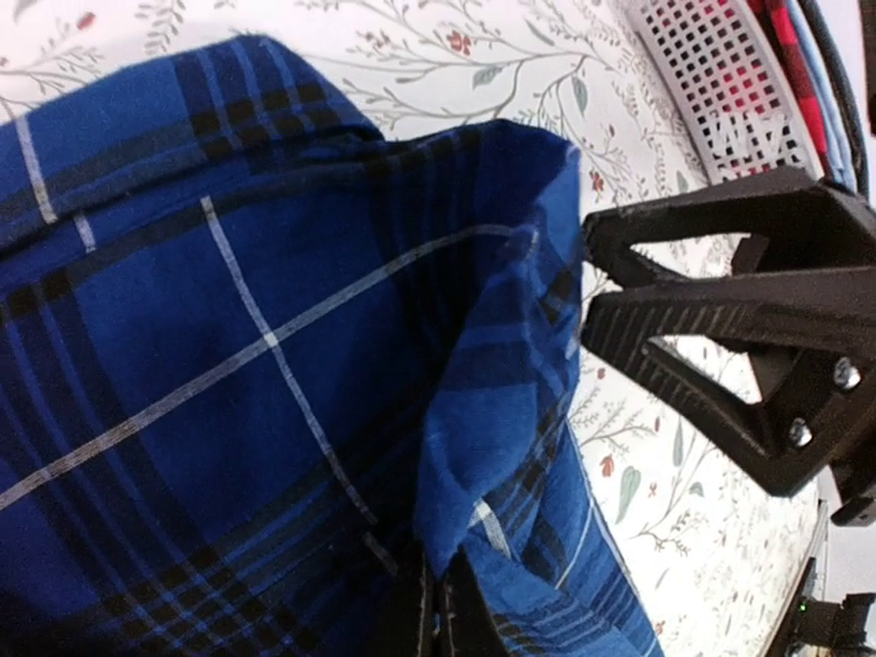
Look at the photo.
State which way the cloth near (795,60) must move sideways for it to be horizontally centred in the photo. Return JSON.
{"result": "left"}
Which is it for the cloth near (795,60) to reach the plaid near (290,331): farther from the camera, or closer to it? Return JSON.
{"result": "closer"}
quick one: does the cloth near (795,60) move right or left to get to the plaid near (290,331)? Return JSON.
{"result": "left"}
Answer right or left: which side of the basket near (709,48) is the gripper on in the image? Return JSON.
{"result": "left"}
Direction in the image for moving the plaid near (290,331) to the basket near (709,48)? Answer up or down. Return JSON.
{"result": "up"}
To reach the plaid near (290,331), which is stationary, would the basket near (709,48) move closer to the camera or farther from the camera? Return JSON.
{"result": "closer"}
